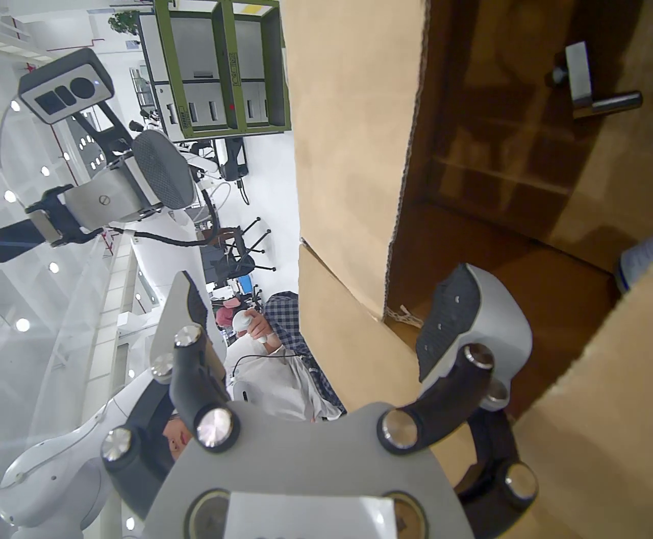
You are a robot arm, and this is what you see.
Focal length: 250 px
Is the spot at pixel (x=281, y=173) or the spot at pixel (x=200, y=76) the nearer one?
the spot at pixel (x=200, y=76)

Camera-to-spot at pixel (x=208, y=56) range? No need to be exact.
1.3 m

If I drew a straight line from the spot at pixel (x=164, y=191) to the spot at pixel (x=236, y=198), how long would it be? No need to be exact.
3.9 m

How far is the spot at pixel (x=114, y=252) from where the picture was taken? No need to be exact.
5.5 m

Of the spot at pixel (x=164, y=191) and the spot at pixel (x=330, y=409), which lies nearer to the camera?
the spot at pixel (x=164, y=191)

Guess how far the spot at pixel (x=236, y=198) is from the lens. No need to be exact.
3.8 m

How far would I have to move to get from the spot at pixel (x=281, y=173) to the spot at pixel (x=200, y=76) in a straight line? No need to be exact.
1.0 m

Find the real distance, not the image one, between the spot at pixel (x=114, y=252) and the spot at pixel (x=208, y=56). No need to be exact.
6.0 m

